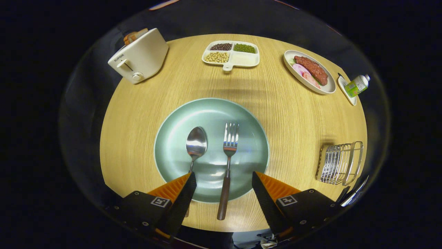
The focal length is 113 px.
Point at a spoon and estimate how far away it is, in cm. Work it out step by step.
Pixel: (196, 143)
Endpoints: (186, 150), (206, 148)
Apparent size = √((206 - 186)² + (150 - 148)²) = 20 px
Physical size ≈ 3.7 cm
Distance = focal length · physical size / apparent size = 113 · 3.7 / 20 = 20.9 cm
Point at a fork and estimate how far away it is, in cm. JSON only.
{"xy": [228, 152], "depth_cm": 19.6}
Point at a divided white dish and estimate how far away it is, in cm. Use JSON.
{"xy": [231, 55], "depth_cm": 24.8}
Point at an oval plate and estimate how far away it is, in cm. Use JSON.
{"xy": [309, 71], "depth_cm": 22.4}
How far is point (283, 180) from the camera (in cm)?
18.8
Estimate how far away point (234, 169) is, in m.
0.19
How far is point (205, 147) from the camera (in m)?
0.20
